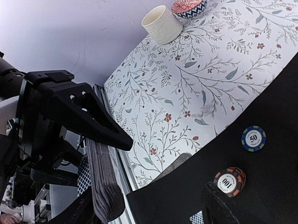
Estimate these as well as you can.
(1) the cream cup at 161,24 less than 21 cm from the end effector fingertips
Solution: no
